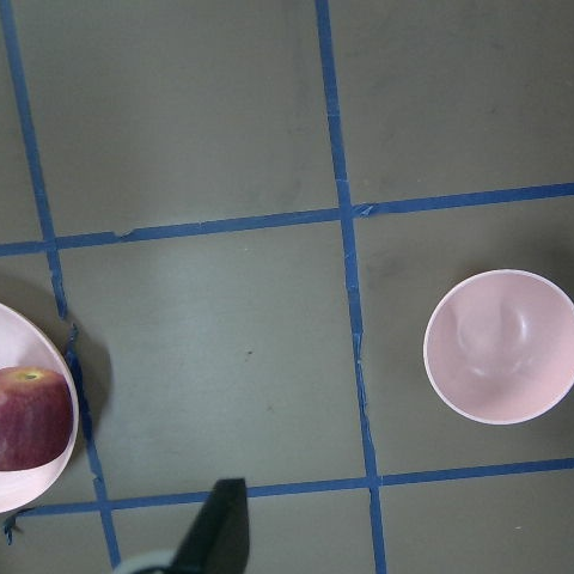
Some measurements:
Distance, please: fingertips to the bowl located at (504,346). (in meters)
~0.317 meters
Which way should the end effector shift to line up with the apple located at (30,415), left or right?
left
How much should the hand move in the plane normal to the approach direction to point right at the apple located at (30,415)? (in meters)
left 0.267 meters and down 0.062 meters
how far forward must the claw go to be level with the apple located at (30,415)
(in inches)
~9.5 inches
